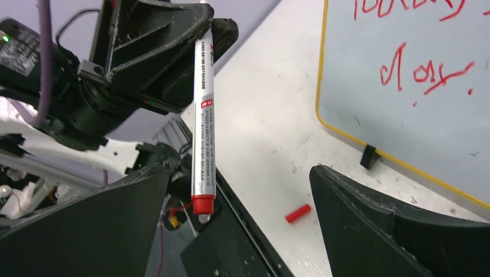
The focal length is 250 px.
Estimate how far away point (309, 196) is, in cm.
38.6
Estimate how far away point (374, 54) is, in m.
0.298
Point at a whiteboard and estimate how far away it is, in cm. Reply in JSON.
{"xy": [404, 95], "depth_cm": 28.1}
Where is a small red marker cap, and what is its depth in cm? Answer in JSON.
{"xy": [293, 216], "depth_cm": 37.6}
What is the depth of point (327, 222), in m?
0.121
